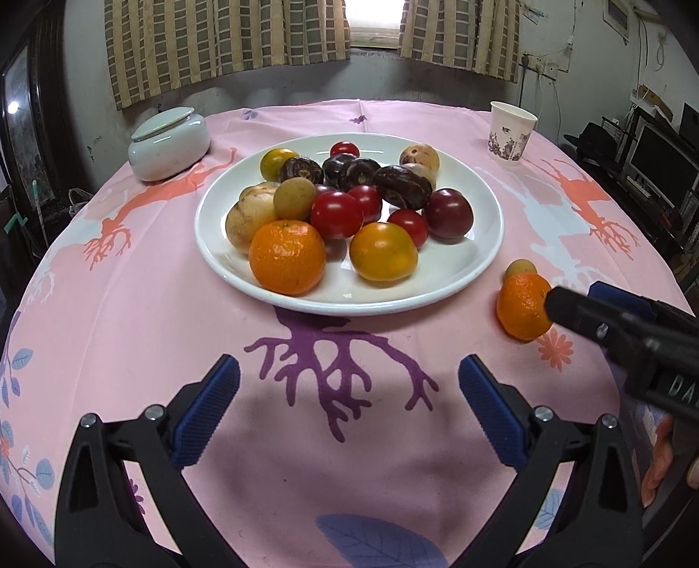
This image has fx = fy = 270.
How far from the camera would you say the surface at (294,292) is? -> About 15.5 centimeters.
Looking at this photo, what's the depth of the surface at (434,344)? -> Approximately 15.6 centimeters.
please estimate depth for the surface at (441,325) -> 16.4 centimeters from the camera.
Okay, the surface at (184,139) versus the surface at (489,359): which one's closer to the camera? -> The surface at (489,359) is closer.
